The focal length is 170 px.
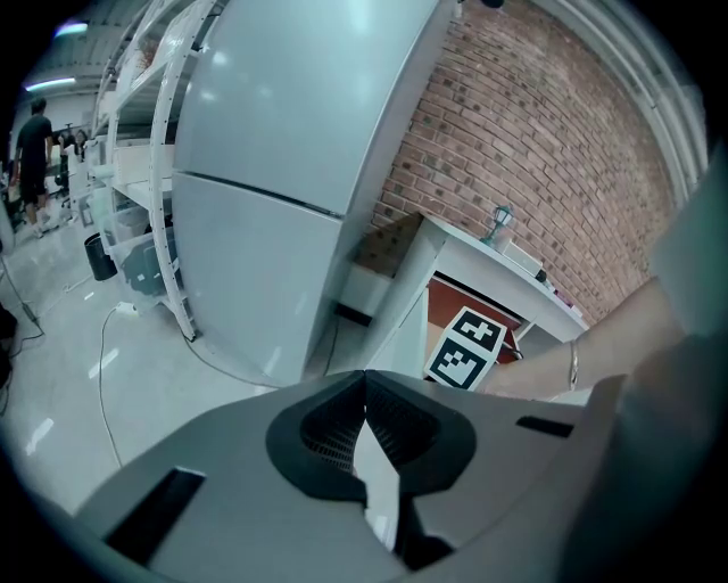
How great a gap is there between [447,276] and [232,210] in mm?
464

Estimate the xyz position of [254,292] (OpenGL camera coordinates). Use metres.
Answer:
(-0.266, -0.005, -0.385)

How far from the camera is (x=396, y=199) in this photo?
75.8 centimetres

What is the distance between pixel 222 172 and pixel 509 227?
1117mm

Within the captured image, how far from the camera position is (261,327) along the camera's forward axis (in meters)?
0.453

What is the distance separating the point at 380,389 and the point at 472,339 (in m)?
0.142

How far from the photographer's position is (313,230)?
0.914 ft

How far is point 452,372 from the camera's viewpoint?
0.178 metres

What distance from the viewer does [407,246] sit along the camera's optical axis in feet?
2.806

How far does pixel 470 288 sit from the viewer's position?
357 mm

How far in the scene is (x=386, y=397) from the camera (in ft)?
0.257

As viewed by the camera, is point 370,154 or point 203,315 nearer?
point 370,154

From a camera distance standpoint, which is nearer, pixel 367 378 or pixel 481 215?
pixel 367 378

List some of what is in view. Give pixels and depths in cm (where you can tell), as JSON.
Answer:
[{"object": "brick wall", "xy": [545, 147]}, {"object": "big white cabinet", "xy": [284, 138], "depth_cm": 20.8}]

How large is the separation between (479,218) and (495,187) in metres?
0.171

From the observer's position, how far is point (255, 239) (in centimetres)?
30.8

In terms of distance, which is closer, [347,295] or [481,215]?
[481,215]

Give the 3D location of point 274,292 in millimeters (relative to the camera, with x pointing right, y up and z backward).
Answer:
(-200, -5, -369)
